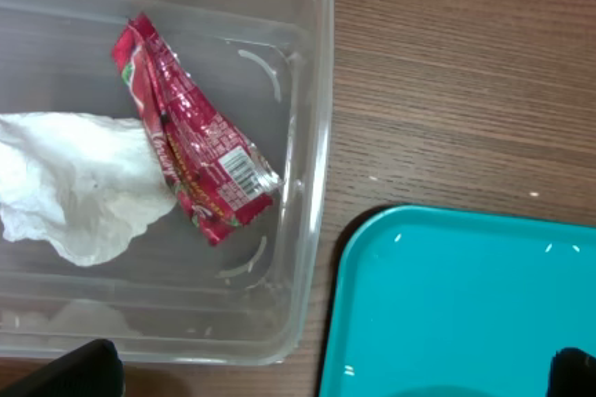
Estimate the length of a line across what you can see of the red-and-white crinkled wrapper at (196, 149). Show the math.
Real size ≈ 13.2 cm
Opposite edges: (114, 48), (252, 218)
Apparent size = √((252 − 114)² + (218 − 48)²) = 219 px
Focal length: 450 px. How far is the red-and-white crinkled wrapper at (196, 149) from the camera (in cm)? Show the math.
Distance = focal length × real size ÷ apparent size = 450 × 13.2 ÷ 219 = 27.1 cm
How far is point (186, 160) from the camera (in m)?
0.273
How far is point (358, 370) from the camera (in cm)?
31.2
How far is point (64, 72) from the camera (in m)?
0.278
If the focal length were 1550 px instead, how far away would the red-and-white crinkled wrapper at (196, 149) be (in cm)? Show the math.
Distance = focal length × real size ÷ apparent size = 1550 × 13.2 ÷ 219 = 93.4 cm
